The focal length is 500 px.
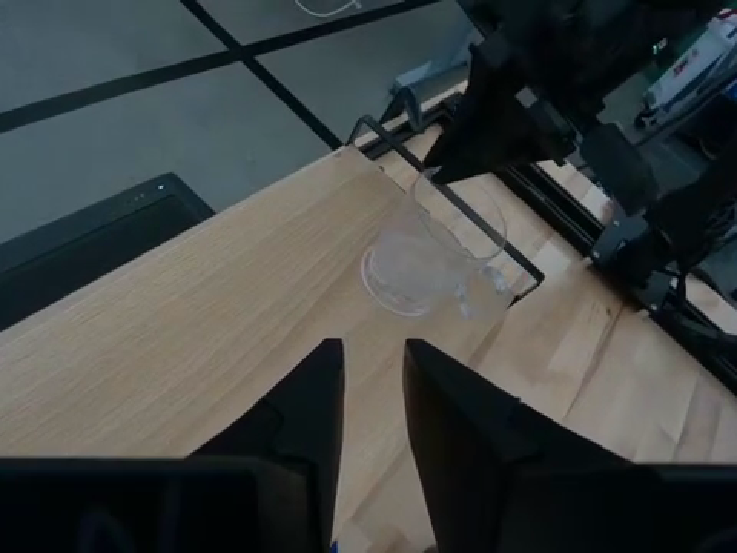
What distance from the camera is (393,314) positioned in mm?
369

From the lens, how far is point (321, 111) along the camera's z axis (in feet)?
7.050

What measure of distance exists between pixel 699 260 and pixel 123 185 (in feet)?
4.968

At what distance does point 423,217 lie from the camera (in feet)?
1.425

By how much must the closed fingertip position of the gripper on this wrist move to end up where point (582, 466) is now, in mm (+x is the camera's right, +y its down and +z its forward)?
(22, 2, -51)

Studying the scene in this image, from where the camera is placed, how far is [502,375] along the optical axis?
1.894 ft

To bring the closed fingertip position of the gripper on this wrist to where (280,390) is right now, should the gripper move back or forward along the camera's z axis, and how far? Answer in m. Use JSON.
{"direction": "back", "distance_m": 0.032}

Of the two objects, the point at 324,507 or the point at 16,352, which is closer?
the point at 324,507

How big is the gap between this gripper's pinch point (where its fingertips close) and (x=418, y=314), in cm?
27.1

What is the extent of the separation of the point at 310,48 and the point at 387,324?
2318 millimetres

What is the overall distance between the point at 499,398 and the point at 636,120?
12.273 ft

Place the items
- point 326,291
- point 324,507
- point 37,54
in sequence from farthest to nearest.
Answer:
point 37,54, point 326,291, point 324,507

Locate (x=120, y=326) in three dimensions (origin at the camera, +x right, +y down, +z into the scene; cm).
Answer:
(-14.5, 2.9, 27.9)

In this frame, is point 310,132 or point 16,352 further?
point 310,132

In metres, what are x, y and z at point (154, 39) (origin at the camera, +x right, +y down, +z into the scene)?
(-0.875, -0.967, 1.966)

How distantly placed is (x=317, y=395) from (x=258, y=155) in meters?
1.885

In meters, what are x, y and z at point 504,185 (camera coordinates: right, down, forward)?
(0.207, -0.140, 0.779)

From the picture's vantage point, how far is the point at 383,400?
1.071ft

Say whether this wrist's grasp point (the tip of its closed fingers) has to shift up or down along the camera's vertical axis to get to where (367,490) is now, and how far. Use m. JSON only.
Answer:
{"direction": "down", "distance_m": 0.105}

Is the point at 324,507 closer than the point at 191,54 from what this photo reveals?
Yes

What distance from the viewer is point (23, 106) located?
1539 mm

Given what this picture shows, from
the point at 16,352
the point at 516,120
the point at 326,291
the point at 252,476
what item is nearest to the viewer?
the point at 252,476

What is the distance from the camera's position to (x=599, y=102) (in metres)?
0.296

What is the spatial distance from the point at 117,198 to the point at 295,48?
1705mm

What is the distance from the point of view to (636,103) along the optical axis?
3.348 m

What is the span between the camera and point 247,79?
6.770 ft

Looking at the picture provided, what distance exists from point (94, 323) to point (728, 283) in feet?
9.711
